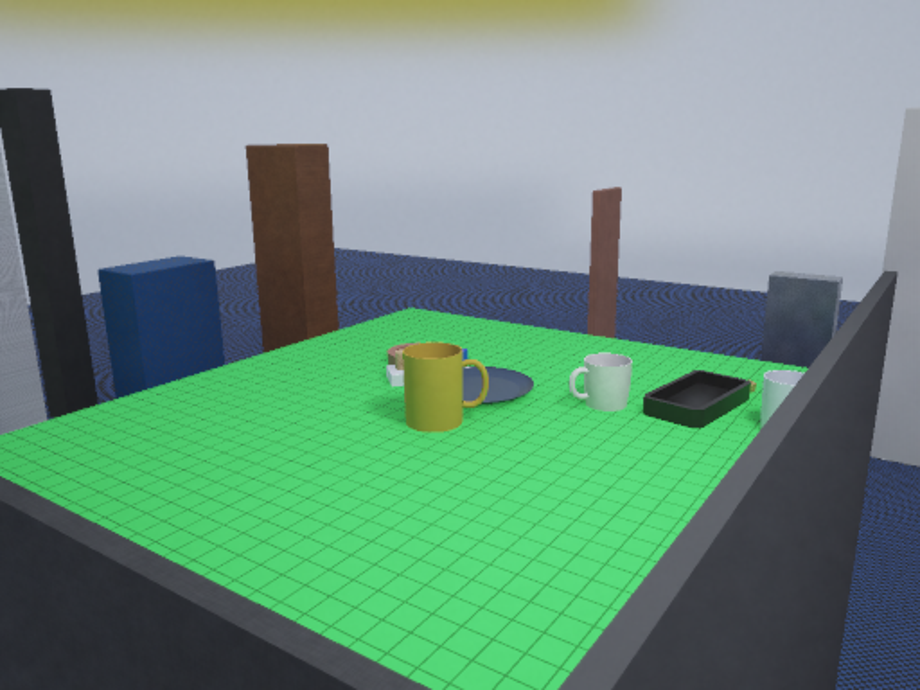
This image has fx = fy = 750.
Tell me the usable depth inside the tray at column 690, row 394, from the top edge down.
2.1 cm
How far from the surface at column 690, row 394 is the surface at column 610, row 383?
16.2 cm
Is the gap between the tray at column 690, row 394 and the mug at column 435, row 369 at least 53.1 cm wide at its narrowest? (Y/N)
N
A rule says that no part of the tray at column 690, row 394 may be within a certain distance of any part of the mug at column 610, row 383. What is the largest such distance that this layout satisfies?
2.7 cm
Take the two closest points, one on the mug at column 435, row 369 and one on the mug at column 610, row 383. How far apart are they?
13.8 cm
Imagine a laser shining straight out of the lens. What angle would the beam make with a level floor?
16°
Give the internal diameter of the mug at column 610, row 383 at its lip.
7.2 cm
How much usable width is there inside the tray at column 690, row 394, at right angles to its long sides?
8.4 cm
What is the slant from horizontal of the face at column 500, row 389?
2°
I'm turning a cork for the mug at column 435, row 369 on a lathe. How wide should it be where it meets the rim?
8.6 cm
